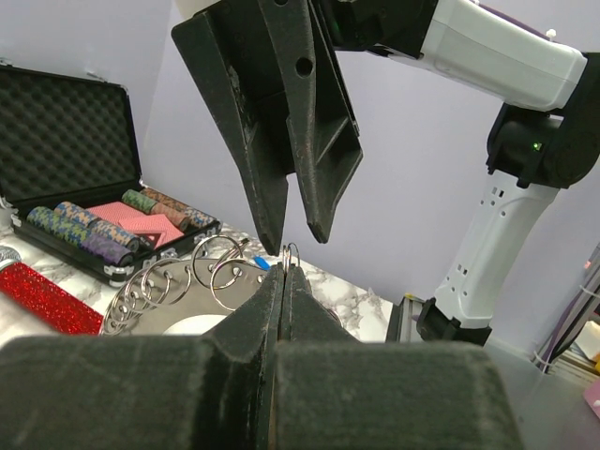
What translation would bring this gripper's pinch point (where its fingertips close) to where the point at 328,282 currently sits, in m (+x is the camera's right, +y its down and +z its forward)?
(0.061, 0.093, 0.624)

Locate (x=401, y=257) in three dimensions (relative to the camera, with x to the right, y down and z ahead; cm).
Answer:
(22.0, 6.2, 81.3)

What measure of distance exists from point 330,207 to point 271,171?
0.042 metres

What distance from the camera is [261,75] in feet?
0.644

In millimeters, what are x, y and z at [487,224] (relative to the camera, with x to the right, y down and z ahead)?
(215, -6, 424)

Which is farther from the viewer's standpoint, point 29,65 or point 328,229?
point 29,65

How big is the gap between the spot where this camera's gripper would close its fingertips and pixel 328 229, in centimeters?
3.3

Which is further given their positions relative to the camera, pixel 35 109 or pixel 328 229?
pixel 35 109

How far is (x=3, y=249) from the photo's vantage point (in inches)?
17.44

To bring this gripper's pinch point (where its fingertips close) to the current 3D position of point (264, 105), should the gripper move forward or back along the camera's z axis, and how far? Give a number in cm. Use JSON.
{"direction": "forward", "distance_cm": 5.6}

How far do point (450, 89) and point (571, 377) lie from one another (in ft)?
2.069

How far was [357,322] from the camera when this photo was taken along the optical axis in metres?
0.671

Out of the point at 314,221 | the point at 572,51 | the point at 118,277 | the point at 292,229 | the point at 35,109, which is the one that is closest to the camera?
the point at 314,221

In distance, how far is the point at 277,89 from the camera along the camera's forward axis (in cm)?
20.1

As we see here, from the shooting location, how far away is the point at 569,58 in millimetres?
326

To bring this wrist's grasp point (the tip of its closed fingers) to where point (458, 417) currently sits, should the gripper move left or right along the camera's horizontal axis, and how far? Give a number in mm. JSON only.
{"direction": "right", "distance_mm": 19}

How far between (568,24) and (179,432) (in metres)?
0.808

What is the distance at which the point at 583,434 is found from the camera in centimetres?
58.4

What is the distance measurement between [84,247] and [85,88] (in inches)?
12.90

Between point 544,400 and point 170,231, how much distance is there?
0.730m

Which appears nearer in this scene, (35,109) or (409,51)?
(409,51)

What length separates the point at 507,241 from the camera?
1.370ft

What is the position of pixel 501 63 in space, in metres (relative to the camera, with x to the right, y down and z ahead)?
(0.169, -0.142, 0.310)

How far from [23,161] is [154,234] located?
8.88 inches

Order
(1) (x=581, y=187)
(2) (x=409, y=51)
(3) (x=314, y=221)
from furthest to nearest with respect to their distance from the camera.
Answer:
(1) (x=581, y=187) → (2) (x=409, y=51) → (3) (x=314, y=221)

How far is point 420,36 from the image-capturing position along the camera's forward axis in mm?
269

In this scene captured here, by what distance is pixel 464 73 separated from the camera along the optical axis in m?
0.307
